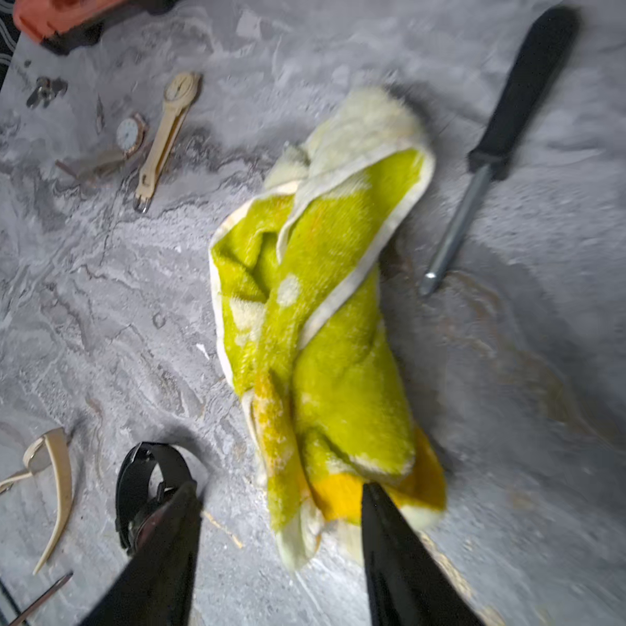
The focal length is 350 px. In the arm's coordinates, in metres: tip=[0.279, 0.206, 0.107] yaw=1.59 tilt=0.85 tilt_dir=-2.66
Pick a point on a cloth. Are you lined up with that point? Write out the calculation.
Cloth: pixel (305, 355)
Going straight down, the gripper lands at: (359, 467)
Offset right in the image ~ -0.019 m
Offset up in the image ~ 0.047 m
Image right, in the arm's axes = (cos(yaw), sin(yaw)) = (cos(1.59), sin(1.59)) = (-0.019, 1.000)
Image up, in the arm's axes = (-sin(yaw), cos(yaw)) = (-1.000, -0.019)
Move = offset right * image right + offset up * image up = -0.019 * (-0.019, 1.000) + 0.047 * (-1.000, -0.019) = (-0.047, -0.020) m
Goal = tip + move = (0.279, 0.206) + (-0.047, -0.020) = (0.232, 0.186) m
Distance to move = sqrt((-0.047)**2 + (-0.020)**2) = 0.051 m
Lined up (within 0.02 m)? 0.051 >= 0.02, so no
